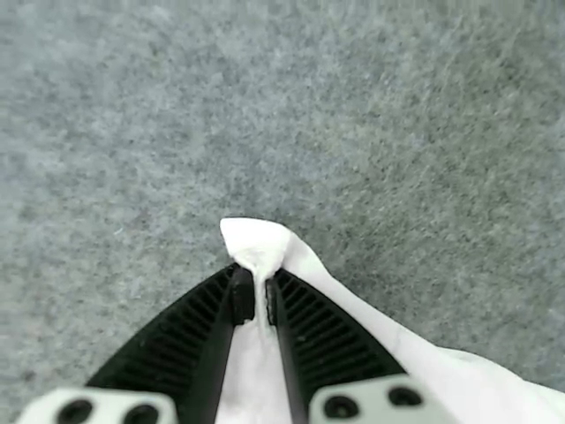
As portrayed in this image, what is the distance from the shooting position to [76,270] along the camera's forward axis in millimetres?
115

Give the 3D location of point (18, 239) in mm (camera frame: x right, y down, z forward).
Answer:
(-70, 9, 111)

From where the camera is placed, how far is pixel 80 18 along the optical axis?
0.328 ft

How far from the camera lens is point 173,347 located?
91mm

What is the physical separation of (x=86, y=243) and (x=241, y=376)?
2.39 inches

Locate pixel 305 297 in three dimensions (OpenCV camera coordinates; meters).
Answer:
(0.009, 0.024, 0.107)

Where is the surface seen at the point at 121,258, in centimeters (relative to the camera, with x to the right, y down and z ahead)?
(-4.3, 1.5, 11.5)

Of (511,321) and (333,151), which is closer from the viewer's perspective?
(333,151)

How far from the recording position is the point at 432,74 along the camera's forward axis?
11.3 cm

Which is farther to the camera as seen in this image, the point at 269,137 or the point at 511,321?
the point at 511,321

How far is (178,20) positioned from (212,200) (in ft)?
0.155

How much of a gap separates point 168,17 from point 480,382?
0.467 feet

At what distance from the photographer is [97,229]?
11.3 cm

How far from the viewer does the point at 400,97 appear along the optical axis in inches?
4.48

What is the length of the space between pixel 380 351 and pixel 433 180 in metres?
0.056

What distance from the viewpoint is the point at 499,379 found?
0.131 meters

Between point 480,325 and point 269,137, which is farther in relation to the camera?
point 480,325

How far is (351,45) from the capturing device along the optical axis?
0.109m

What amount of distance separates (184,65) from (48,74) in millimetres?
34

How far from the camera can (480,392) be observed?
0.129m

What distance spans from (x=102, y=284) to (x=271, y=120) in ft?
0.222
